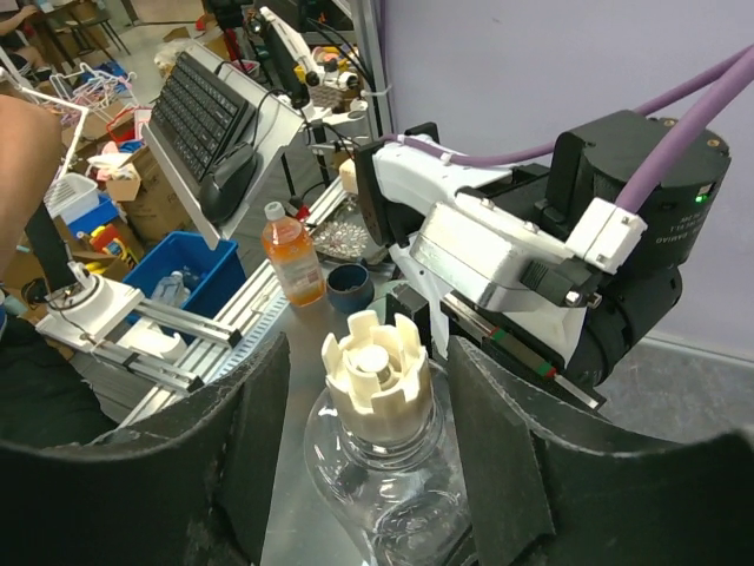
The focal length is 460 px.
Measured from the camera, the cream notched cap at pixel 378,366 is 129 millimeters away.
Lining my fingers up with the cream notched cap at pixel 378,366 takes a sideways move of 3 millimeters right.
